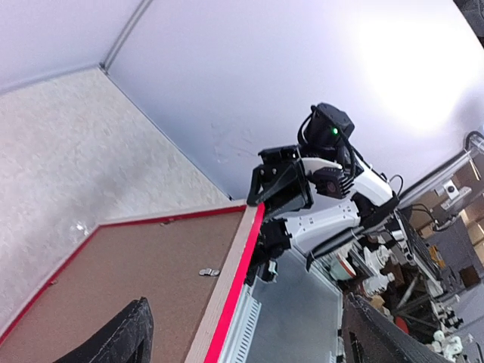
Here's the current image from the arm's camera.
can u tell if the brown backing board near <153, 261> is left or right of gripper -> For alignment with the brown backing board near <153, 261>, the direction of travel is left.
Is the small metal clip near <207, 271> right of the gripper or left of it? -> Relative to the gripper, the small metal clip near <207, 271> is on the left.
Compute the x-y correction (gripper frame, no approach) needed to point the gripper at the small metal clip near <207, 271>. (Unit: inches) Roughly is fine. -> Aligning the claw with the small metal clip near <207, 271> in the tool frame takes 1 inch left and 4 inches down.
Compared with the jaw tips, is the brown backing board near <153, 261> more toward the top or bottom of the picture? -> The brown backing board near <153, 261> is closer to the top edge than the jaw tips.
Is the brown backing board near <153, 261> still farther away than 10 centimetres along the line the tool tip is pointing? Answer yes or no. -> yes
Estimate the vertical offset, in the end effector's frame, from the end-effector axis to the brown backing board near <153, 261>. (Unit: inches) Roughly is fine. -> The up/down move of the end effector in its own frame that lines it up with the brown backing board near <153, 261> is 5 inches down.
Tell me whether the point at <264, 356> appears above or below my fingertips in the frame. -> In the frame, the point at <264, 356> is below the fingertips.
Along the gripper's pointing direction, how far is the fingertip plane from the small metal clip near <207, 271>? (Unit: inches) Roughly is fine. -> The axial distance from the jaws to the small metal clip near <207, 271> is 5 inches.
